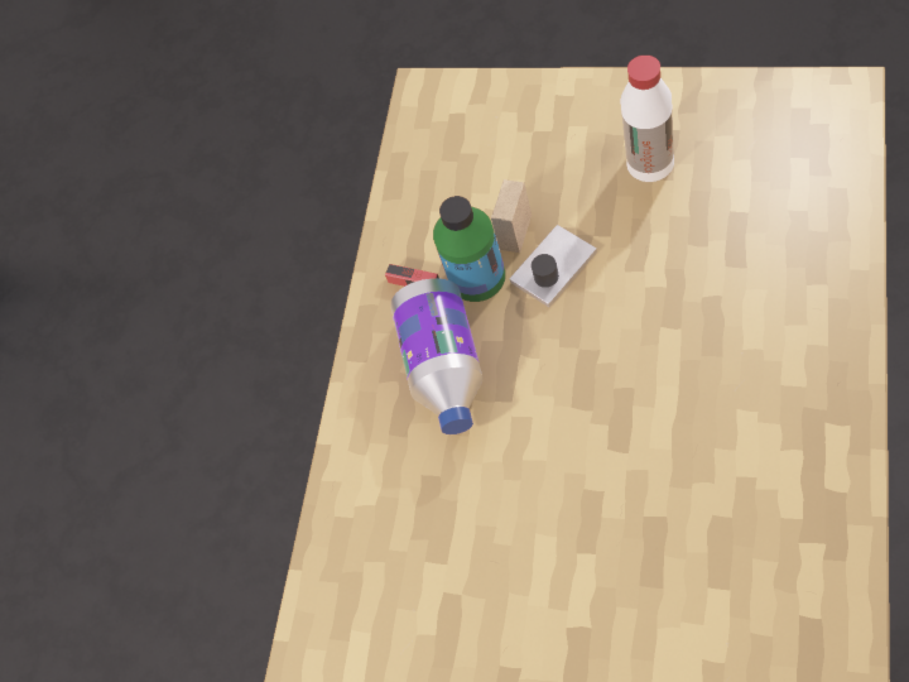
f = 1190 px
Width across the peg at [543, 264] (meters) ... 0.025
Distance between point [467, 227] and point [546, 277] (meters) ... 0.102
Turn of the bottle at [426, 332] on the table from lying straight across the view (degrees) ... 77
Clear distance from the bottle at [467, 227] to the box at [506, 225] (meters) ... 0.009
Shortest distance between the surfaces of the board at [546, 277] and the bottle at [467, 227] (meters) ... 0.006
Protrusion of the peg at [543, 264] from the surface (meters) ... 0.023
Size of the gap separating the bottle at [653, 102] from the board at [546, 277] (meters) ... 0.092
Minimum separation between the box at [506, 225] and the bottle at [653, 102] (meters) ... 0.110
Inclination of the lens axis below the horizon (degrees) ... 60
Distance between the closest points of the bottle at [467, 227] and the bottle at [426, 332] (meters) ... 0.006
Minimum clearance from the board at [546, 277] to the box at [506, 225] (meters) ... 0.014
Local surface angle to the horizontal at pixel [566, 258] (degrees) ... 0
